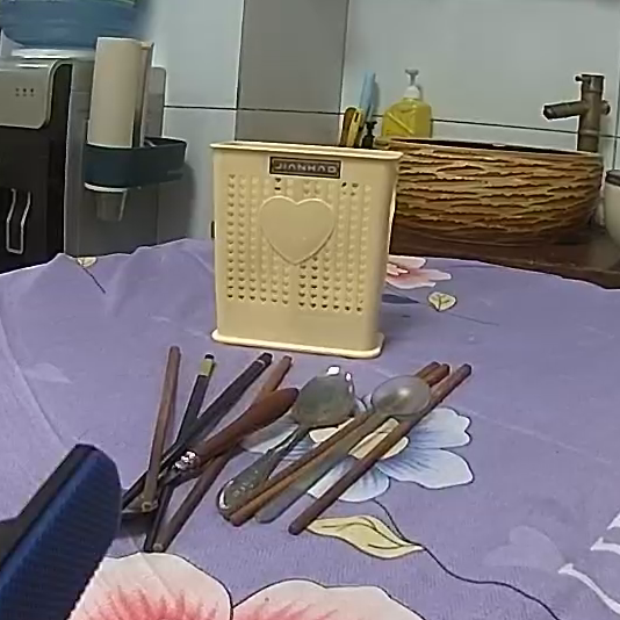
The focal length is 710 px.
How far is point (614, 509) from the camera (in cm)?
31.5
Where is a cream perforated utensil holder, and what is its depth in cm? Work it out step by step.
Location: (303, 214)
Edge pixels: (215, 241), (385, 255)
Size in pixels = √((385 - 215)² + (255 - 241)²) = 171 px
True size ≈ 13.1 cm
Distance = focal length · true size / size in pixels = 710 · 13.1 / 171 = 54.4 cm
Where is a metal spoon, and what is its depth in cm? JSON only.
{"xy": [329, 397], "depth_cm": 42.1}
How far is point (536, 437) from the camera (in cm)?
40.4
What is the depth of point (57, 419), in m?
0.373
